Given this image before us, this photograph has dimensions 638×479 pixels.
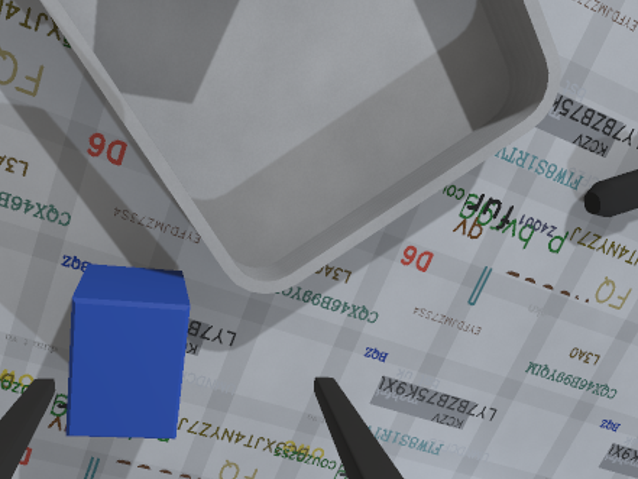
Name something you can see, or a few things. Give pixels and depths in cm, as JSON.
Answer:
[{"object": "block", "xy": [126, 352], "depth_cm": 15.8}, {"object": "plug", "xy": [637, 188], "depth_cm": 25.7}, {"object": "tray", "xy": [300, 67], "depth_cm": 20.2}]

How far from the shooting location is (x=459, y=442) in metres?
0.278

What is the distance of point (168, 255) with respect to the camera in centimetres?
20.3

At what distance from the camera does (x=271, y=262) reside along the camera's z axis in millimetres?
216

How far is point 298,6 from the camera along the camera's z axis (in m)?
0.197

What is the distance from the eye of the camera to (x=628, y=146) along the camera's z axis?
267mm

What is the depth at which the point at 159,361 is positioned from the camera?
0.163m

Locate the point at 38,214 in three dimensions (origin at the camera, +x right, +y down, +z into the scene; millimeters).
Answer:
(-117, -11, 180)

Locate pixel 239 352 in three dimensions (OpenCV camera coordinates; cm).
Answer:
(-3.9, 5.4, 22.4)

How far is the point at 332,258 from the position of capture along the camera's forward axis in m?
0.202

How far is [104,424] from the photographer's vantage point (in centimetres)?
16.1
